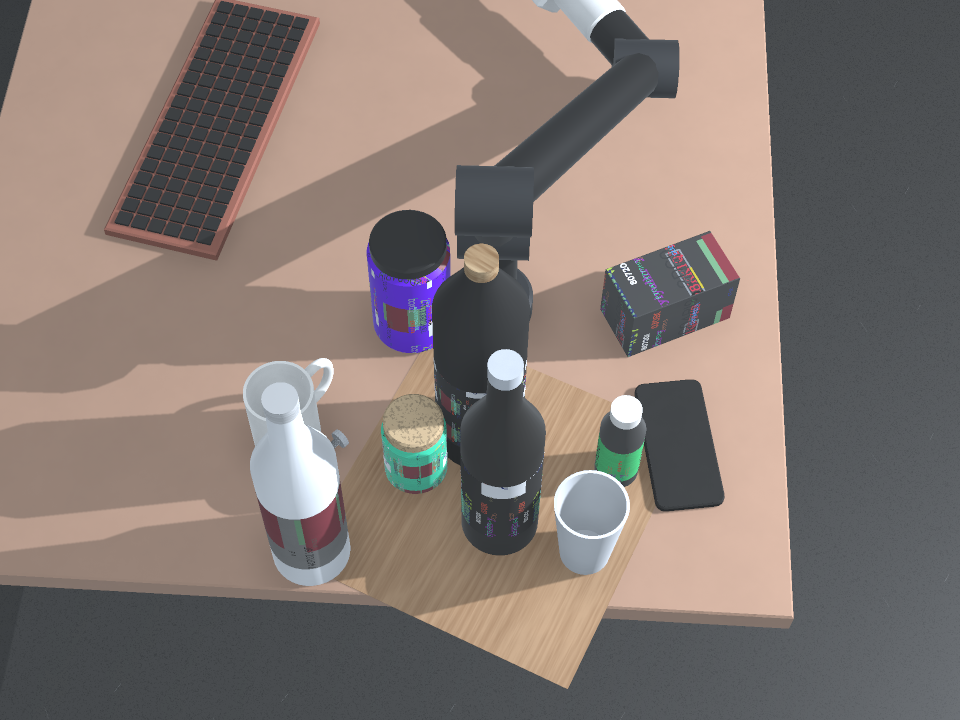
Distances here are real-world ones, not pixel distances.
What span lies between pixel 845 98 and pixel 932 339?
1.724 ft

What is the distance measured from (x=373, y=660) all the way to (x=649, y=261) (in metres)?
0.949

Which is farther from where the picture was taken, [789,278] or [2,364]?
[789,278]

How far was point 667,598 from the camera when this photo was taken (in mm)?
1512

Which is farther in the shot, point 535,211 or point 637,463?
point 535,211

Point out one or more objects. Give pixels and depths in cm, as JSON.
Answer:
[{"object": "cup", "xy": [589, 515], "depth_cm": 152.2}, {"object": "keyboard", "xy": [213, 129], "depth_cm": 178.6}]

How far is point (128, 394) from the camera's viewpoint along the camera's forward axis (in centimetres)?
162.5

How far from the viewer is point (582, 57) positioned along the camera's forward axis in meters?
1.864

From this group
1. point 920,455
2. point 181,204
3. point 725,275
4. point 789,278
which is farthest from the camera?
point 789,278

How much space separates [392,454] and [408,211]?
244mm

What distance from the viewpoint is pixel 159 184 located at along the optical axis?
1743 millimetres

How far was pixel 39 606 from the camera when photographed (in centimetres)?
236.3

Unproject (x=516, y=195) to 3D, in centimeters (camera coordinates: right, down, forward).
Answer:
(3.3, -14.8, 141.5)

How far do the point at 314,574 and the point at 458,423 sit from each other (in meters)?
0.199

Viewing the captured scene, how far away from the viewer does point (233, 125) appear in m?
1.787

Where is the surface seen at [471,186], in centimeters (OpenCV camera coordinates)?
(-0.8, -15.6, 141.6)

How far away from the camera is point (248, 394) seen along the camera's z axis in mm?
1538

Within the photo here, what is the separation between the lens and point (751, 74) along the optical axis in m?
1.852
